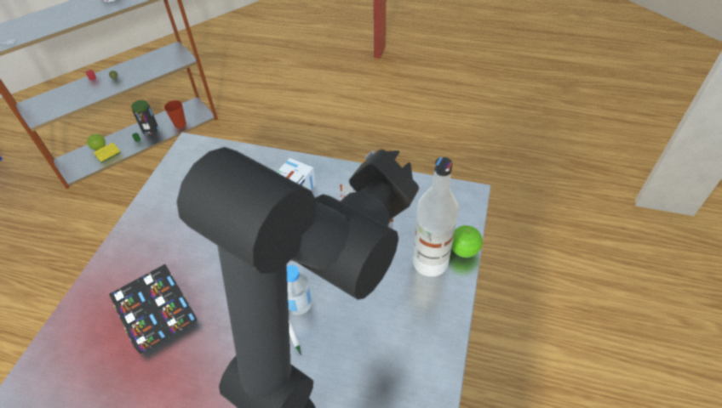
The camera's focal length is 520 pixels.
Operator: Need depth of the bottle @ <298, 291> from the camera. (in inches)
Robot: 39
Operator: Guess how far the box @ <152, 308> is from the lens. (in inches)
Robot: 40
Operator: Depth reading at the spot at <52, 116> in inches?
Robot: 78
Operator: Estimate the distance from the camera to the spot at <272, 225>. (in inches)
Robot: 18
